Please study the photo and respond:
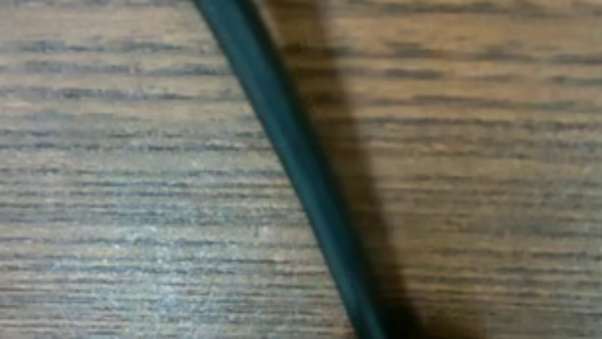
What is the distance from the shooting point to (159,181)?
8.7 cm

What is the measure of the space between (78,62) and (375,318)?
4.8cm

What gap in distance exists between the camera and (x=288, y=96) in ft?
0.241

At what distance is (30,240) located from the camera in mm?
95

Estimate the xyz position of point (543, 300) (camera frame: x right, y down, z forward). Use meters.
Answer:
(0.033, 0.018, 0.084)

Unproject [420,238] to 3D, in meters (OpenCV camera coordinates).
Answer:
(0.016, 0.009, 0.083)

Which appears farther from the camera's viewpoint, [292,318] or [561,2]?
[292,318]

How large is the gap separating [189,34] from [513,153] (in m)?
0.041

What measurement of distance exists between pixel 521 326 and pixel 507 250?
1.3 cm

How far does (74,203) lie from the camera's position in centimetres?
9.1

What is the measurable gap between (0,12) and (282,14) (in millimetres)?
32

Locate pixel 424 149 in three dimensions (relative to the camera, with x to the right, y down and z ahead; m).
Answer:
(0.015, -0.002, 0.078)

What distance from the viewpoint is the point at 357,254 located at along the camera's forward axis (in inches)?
3.24

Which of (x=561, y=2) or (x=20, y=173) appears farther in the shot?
(x=20, y=173)

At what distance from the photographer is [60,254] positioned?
95 millimetres

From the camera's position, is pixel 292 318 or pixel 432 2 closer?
pixel 432 2

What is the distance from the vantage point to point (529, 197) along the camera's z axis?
0.255 ft

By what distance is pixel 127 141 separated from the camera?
85 millimetres

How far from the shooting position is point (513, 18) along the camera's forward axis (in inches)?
2.70

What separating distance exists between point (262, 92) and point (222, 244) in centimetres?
2.6
